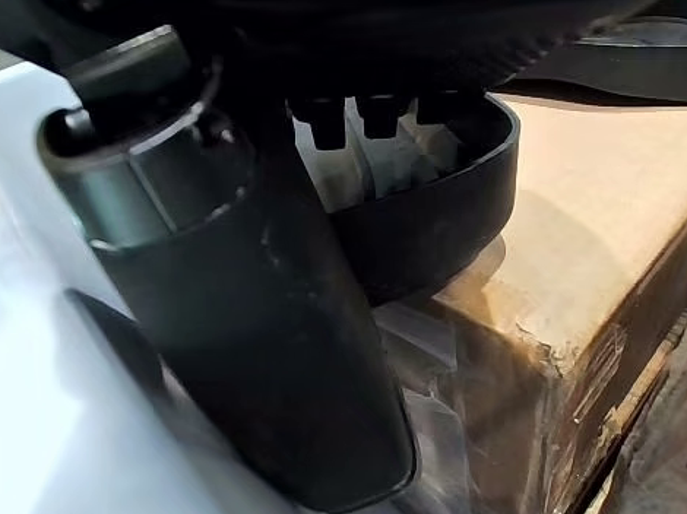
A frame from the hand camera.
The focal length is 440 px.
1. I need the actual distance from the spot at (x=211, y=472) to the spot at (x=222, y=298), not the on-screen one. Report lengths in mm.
34 mm
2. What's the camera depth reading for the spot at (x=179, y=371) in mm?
68 mm
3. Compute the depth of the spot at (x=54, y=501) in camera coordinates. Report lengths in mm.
65 mm
